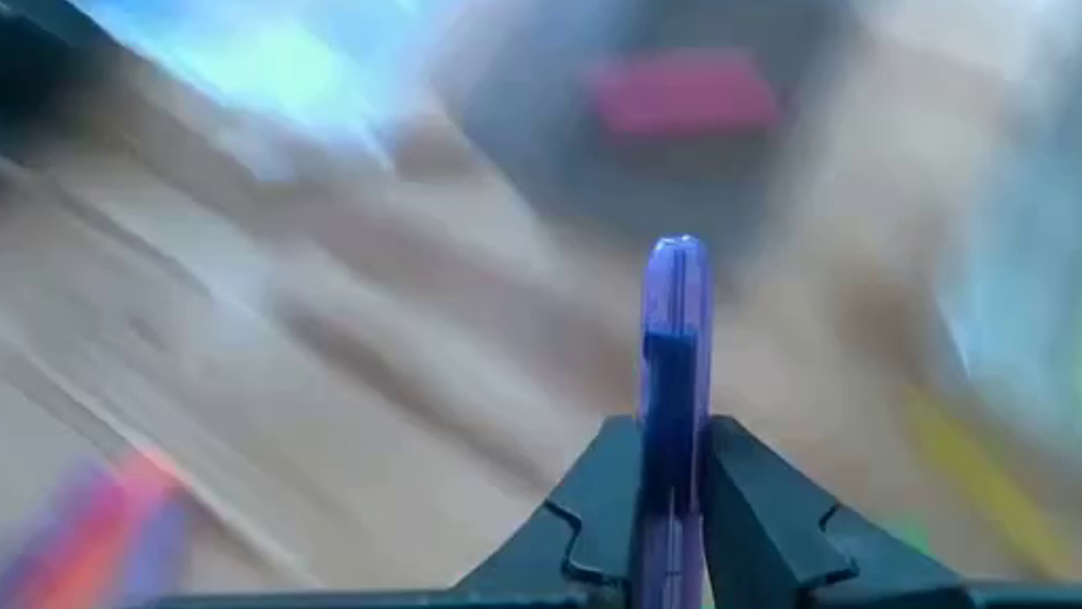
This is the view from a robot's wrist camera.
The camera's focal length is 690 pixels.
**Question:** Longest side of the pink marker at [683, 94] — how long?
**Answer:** Roughly 9.3 centimetres at its longest.

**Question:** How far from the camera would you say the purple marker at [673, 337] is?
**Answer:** Its depth is about 10.1 centimetres.

